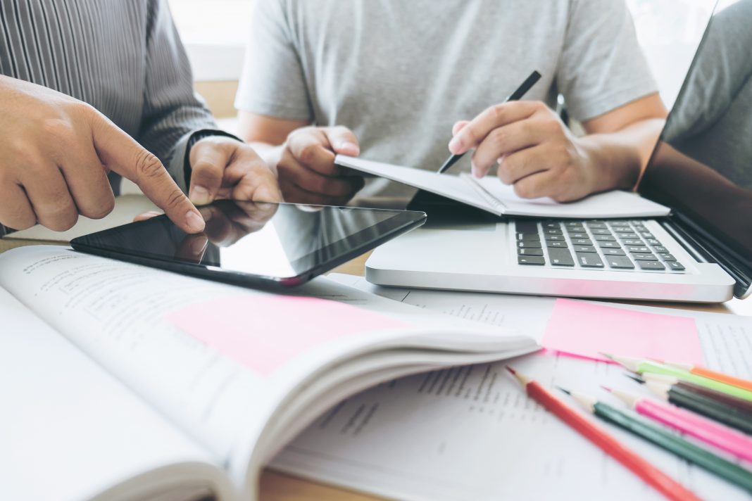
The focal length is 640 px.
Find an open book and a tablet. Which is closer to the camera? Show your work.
Open book: pixel (506, 195), depth ≈ 60.2 cm
Tablet: pixel (254, 240), depth ≈ 42.0 cm
Compare the depths: 42.0 < 60.2
Closer: tablet
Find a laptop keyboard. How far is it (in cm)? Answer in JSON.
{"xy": [593, 245], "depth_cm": 47.0}
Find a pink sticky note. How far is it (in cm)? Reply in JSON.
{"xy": [274, 326], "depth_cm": 30.4}
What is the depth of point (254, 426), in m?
0.256
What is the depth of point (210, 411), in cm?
26.8
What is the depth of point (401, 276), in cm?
43.0
